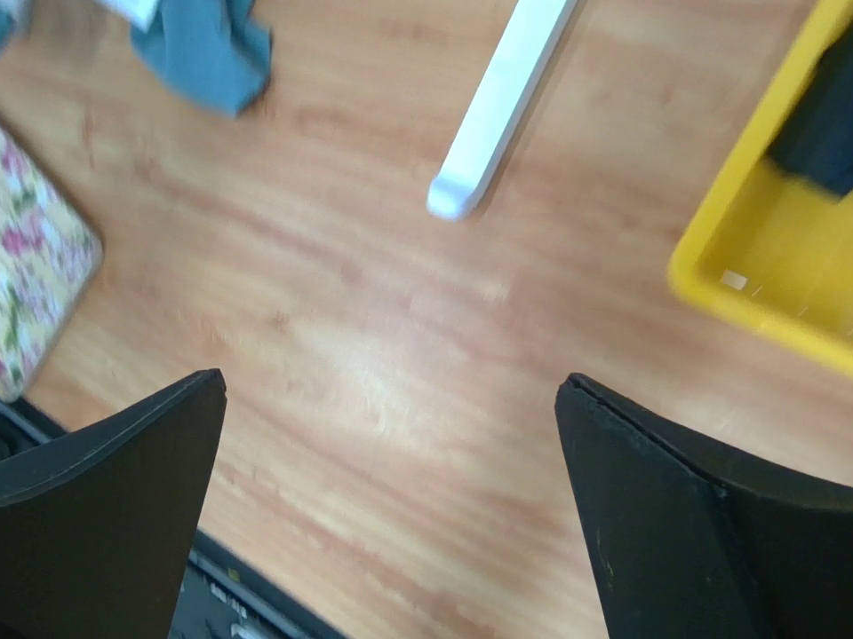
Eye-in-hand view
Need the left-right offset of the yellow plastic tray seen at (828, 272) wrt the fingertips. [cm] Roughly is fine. 24cm to the right
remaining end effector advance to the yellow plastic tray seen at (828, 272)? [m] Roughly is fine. approximately 0.14m
